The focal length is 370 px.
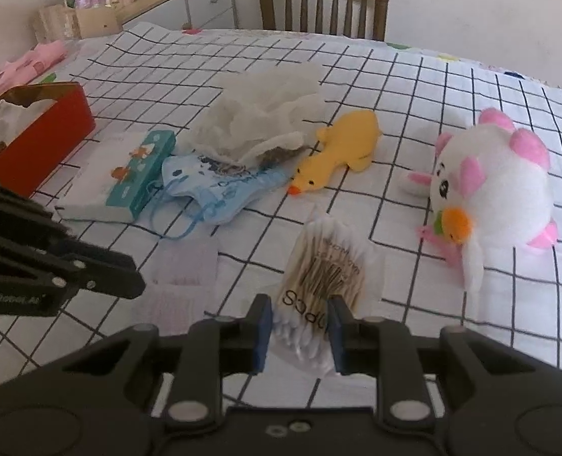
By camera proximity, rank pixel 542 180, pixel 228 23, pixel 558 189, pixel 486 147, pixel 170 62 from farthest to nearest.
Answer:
pixel 228 23 > pixel 170 62 > pixel 558 189 > pixel 486 147 > pixel 542 180

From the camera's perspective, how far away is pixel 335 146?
315 millimetres

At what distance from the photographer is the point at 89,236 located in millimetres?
297

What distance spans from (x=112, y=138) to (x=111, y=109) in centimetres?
12.0

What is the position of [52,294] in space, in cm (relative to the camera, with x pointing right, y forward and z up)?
(-10.5, 14.9, -3.1)

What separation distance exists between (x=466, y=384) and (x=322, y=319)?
0.091 meters

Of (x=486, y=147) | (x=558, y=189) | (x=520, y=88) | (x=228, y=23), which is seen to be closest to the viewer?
(x=486, y=147)

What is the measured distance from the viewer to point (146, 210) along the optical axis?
12.26 inches

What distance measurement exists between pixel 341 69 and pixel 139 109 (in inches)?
10.64

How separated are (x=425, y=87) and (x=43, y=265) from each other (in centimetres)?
44.7

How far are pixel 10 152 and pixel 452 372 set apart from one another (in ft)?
1.351

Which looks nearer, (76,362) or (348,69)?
(76,362)

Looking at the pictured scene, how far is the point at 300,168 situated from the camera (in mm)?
302

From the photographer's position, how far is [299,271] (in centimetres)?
16.3

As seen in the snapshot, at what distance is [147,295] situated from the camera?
0.253m

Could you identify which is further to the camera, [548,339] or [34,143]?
[34,143]

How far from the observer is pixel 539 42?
2.959 ft

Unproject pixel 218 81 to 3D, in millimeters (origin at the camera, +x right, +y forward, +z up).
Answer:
(-85, 472, 194)

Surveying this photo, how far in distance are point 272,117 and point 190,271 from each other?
146mm

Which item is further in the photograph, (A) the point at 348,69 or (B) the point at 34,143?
(A) the point at 348,69

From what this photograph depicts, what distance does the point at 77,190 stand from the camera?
0.306 metres

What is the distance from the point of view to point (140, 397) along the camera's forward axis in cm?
6.8

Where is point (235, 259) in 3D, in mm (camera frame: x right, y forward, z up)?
(-33, 270, -23)
